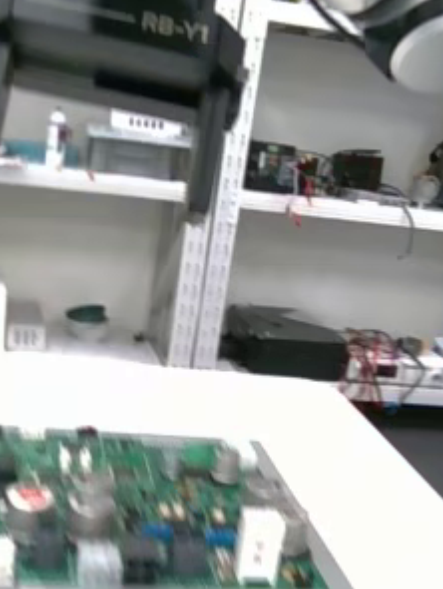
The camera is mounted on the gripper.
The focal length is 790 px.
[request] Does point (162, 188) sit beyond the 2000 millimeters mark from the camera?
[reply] yes
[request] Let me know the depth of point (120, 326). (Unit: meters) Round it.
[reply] 3.14 meters
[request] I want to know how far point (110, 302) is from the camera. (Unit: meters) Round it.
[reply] 3.10 meters
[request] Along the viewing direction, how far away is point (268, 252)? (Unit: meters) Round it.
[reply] 3.10 meters
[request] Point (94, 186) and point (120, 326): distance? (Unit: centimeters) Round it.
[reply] 75 centimeters
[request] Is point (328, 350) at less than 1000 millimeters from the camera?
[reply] no
